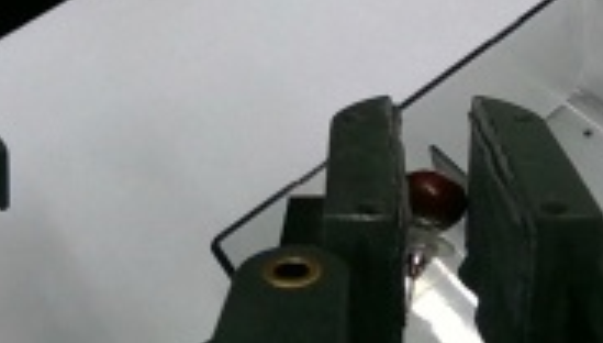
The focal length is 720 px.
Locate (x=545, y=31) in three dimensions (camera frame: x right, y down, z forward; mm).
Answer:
(66, -38, 185)

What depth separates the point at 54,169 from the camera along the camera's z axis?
0.268 m

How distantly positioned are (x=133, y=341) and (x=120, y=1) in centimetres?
16.6

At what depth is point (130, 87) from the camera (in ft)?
0.930

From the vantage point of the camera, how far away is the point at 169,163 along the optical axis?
25.3cm

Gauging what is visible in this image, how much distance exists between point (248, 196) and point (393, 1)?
94 millimetres

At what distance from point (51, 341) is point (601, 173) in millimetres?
168

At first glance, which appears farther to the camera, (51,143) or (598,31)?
(51,143)

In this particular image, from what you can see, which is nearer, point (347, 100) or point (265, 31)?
point (347, 100)

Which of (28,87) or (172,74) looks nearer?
(172,74)

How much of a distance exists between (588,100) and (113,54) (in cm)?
18.9

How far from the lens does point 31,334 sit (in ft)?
0.749

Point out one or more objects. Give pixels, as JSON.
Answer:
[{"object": "small dark red bulb", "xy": [433, 196]}]

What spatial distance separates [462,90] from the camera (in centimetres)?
18.1

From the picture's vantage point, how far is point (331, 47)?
26.2cm

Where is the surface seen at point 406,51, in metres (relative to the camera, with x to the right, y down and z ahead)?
(0.037, -0.042, 0.248)

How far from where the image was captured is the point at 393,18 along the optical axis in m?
0.261

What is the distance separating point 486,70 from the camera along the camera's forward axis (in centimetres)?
18.1
